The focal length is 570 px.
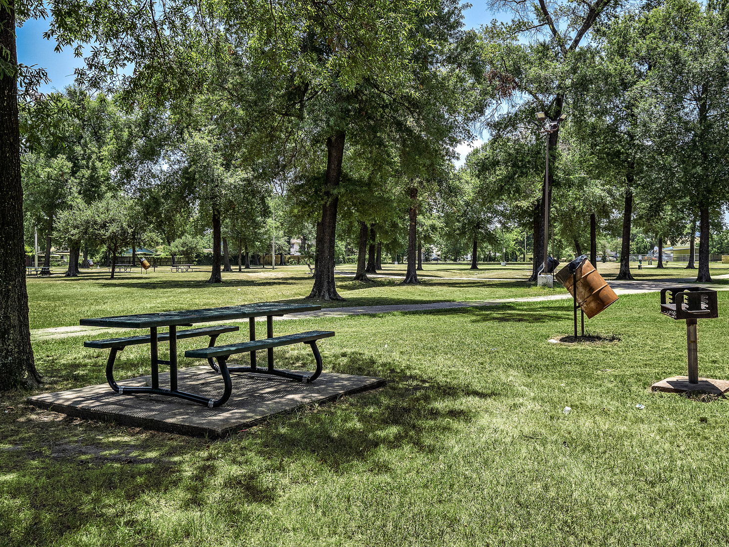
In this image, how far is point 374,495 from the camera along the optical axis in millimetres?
3578

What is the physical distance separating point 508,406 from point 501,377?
1.42 metres

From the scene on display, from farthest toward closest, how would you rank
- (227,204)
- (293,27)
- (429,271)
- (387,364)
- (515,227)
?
(429,271) > (515,227) > (227,204) > (293,27) > (387,364)

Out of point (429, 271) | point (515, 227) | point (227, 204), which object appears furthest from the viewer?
point (429, 271)

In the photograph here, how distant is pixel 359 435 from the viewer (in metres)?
4.80

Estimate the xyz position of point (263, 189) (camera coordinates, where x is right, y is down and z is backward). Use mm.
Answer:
(-4397, -3690, -24857)

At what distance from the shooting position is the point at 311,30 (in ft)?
37.1

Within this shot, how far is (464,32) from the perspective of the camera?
777 inches

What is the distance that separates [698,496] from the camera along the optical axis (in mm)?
3462

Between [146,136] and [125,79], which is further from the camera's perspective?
[146,136]

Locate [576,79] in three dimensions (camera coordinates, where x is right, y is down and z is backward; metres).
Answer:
(9.25, -8.47, -24.31)

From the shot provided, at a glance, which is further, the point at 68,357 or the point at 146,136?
the point at 146,136

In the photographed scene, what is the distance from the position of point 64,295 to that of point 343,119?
1386cm

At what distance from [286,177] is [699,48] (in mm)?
21454

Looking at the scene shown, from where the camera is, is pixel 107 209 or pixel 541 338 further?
pixel 107 209

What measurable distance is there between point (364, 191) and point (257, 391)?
41.8 feet

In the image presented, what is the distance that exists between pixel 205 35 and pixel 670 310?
28.4 ft

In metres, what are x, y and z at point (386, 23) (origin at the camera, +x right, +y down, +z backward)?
(0.36, -4.11, -9.19)

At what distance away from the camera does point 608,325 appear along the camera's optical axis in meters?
11.6

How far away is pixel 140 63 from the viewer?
924 centimetres

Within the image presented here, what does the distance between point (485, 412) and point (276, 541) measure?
2.84m

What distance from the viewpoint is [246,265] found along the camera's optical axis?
7603 centimetres

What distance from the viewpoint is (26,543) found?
3069 mm
